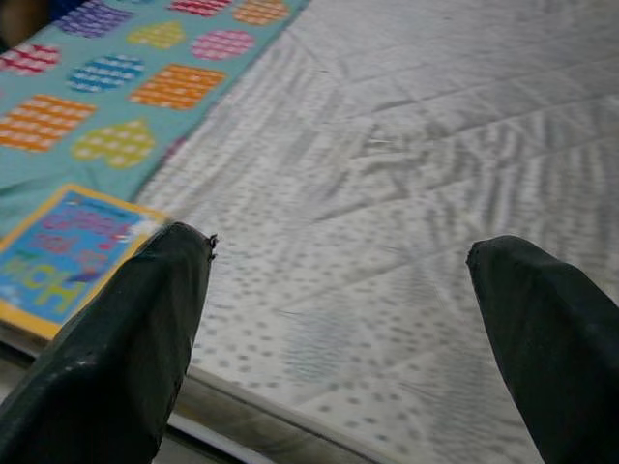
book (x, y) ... 68,254
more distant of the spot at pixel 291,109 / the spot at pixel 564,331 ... the spot at pixel 291,109
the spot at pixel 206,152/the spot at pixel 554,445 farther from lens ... the spot at pixel 206,152
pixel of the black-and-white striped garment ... not in this picture
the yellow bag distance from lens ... not in the image
